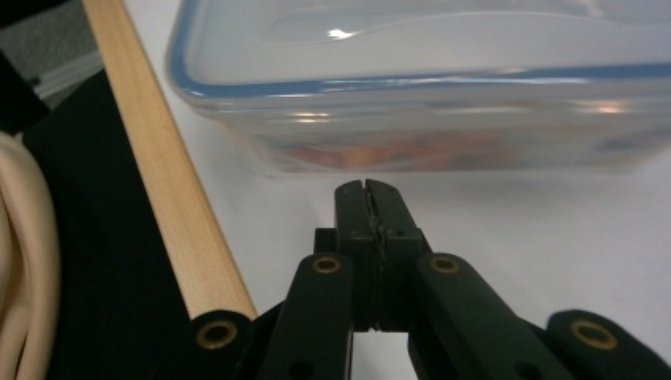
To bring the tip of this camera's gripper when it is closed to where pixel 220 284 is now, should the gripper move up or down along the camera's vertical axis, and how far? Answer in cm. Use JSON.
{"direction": "down", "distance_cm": 3.6}

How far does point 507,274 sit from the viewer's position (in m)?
0.141

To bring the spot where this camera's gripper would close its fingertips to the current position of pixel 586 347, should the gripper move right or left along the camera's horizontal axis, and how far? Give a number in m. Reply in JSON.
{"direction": "right", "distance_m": 0.030}

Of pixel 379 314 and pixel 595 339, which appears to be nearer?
pixel 595 339

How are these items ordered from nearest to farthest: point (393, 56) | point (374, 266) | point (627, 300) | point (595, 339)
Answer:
point (595, 339), point (374, 266), point (627, 300), point (393, 56)

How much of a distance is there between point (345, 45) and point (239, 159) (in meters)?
0.091

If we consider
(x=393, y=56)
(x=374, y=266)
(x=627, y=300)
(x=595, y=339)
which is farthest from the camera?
(x=393, y=56)

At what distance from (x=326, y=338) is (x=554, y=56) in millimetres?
204

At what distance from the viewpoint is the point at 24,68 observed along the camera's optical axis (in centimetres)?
103.9

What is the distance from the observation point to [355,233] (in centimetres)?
8.2

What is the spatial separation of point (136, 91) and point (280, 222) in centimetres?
12.5

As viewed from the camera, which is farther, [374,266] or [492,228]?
[492,228]

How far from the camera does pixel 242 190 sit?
17.1 cm

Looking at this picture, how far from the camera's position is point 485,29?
0.653 ft

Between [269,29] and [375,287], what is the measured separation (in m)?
0.185

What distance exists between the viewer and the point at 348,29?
20.6 cm

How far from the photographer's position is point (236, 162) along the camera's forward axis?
0.584 feet

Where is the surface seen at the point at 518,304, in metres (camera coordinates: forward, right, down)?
(0.136, 0.073, 0.046)

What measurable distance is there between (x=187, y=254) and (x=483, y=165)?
0.143m

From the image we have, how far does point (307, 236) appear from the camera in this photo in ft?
0.518

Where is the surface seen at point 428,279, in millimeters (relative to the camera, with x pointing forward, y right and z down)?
(68, 18, 18)

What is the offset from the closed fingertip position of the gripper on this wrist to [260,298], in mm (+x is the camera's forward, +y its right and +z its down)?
(37, -41, 41)

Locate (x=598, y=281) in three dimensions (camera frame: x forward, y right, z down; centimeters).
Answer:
(13.7, 10.6, 3.7)

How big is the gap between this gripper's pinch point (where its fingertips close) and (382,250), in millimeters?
34

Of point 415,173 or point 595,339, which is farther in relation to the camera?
point 415,173

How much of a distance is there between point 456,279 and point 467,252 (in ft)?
0.282

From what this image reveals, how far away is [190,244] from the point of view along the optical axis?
0.163 meters
